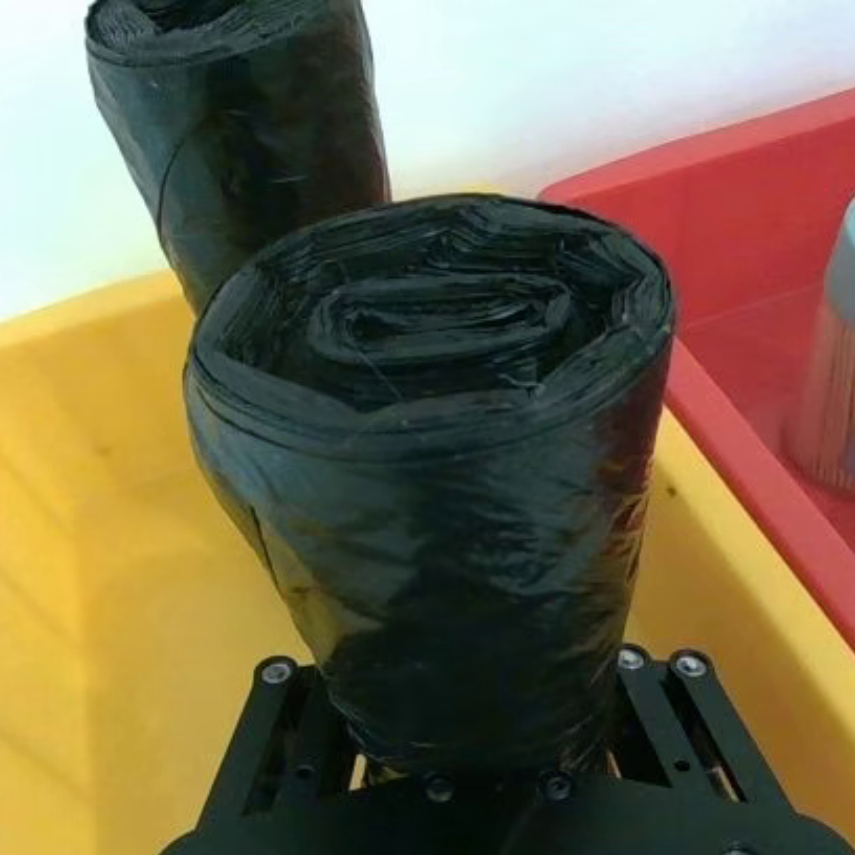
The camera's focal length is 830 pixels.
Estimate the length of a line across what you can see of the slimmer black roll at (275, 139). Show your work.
Actual size ≈ 4.6 cm
Opposite edges: (125, 159), (380, 126)
Apparent size = √((380 − 125)² + (159 − 126)²) = 257 px
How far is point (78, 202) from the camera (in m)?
0.251
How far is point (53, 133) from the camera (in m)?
0.233
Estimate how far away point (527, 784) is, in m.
0.112
